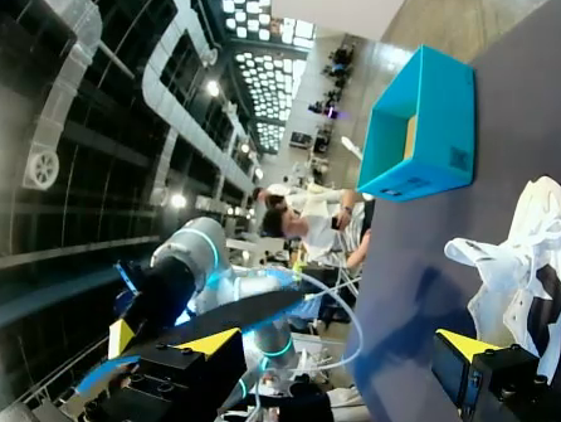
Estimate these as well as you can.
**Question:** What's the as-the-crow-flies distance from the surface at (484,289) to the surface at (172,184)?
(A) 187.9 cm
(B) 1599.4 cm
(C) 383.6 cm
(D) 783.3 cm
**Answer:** D

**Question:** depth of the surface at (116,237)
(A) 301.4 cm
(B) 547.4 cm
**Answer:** B

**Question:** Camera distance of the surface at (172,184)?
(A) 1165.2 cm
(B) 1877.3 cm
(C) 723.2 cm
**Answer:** C

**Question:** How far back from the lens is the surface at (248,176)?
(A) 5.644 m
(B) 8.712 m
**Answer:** B

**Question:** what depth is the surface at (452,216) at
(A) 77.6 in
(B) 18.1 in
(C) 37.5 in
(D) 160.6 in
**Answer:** B

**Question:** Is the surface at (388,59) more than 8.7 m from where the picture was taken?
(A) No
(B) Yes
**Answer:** A

